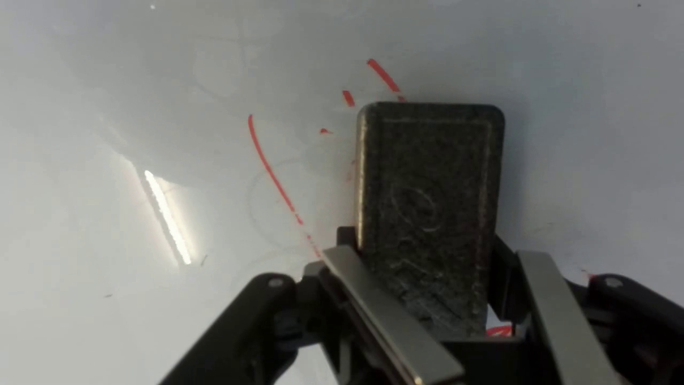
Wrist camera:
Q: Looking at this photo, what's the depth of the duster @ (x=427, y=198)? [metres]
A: about 0.138 meters
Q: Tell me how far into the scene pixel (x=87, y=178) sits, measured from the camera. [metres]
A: about 0.184 meters
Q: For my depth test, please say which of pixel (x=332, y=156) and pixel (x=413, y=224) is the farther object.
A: pixel (x=332, y=156)
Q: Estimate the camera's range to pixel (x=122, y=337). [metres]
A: about 0.193 meters
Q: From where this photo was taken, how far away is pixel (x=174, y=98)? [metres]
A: about 0.178 meters
